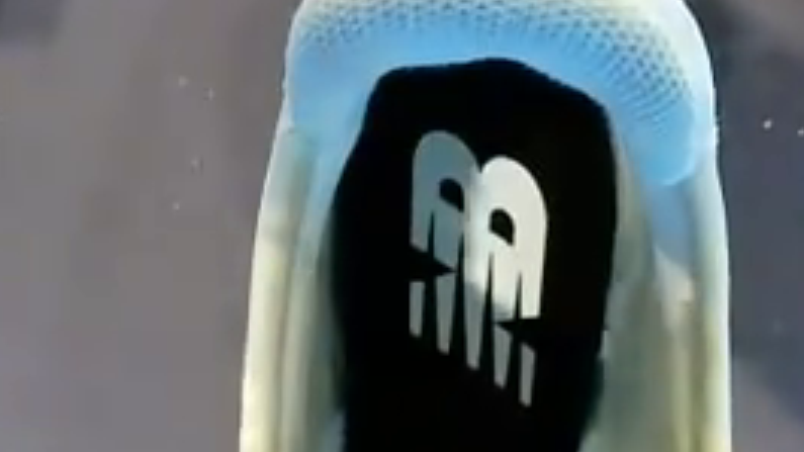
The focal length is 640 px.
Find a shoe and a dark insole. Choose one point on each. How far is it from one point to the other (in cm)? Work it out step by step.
Shoe: at (489, 350), depth ≈ 13.9 cm
Dark insole: at (474, 192), depth ≈ 13.0 cm
Difference in the image plane ≈ 3.3 cm
Depth difference = 13.9 − 13.0 = 0.9 cm
Straight-line distance = √(difference in the image plane² + depth difference²) = √(3.3² + 0.9²) = 3.4 cm
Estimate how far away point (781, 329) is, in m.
0.183
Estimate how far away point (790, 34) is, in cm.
16.1
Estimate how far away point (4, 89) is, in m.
0.151
